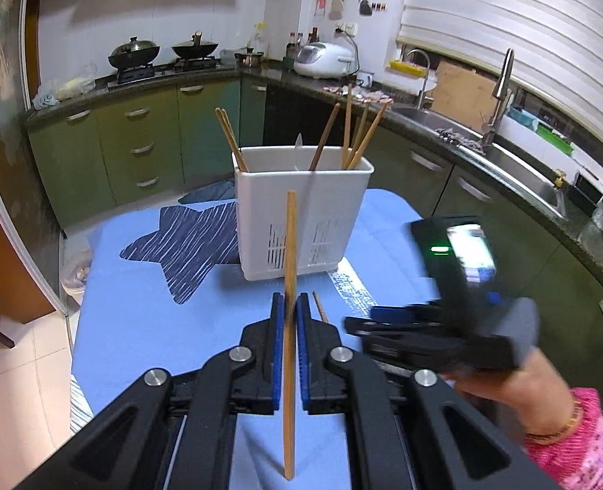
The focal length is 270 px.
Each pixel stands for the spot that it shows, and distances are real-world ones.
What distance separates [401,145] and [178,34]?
1.711 m

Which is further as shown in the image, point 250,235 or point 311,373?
point 250,235

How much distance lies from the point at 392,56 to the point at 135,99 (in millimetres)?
1422

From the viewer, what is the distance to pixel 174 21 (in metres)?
1.221

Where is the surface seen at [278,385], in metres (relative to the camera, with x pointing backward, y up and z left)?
(-0.073, -0.042, 0.007)

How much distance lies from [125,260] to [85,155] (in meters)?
1.227

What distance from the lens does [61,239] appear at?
114.2 centimetres

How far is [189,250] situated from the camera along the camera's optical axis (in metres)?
0.368

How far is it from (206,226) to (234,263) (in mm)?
93

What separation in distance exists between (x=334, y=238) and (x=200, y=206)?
0.826 feet

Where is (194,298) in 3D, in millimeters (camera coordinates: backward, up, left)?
(-311, -67, 132)

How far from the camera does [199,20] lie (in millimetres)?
1326

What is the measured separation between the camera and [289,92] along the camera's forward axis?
111.6cm

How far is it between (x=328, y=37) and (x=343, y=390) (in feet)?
6.314

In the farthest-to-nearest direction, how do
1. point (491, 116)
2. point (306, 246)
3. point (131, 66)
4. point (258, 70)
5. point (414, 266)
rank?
point (258, 70) > point (131, 66) > point (491, 116) > point (414, 266) > point (306, 246)

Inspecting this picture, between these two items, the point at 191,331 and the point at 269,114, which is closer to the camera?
the point at 191,331

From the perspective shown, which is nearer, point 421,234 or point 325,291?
point 421,234

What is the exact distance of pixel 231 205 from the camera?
45.8cm

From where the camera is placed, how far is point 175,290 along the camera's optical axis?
0.315 m

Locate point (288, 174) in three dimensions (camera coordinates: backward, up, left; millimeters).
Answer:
(-244, 65, 12)

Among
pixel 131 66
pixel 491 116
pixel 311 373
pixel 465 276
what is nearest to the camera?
pixel 311 373

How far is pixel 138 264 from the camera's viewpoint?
13.16 inches

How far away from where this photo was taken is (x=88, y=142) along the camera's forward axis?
99.9cm
